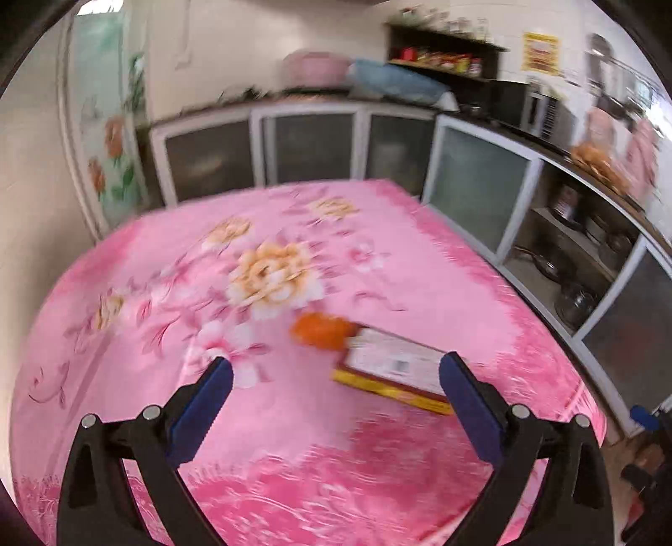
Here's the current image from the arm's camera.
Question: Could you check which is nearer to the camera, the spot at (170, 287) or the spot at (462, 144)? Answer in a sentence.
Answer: For the spot at (170, 287) versus the spot at (462, 144), closer to the camera is the spot at (170, 287).

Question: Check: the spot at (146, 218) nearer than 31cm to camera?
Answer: No.

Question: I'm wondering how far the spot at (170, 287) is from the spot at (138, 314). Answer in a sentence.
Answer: The distance of the spot at (138, 314) from the spot at (170, 287) is about 6.0cm.

